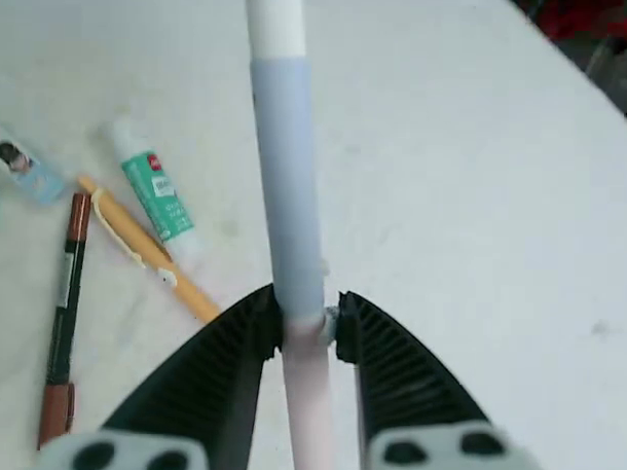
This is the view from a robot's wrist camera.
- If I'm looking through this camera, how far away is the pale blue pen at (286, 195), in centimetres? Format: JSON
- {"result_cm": 11}
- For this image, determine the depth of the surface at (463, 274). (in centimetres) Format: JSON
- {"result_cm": 34}
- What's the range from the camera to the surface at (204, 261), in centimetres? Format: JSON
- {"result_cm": 28}
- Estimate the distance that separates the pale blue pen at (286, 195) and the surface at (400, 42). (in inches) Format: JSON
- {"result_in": 10}
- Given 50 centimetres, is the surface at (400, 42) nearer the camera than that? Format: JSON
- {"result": true}
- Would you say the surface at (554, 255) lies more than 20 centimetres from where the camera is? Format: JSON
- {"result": true}
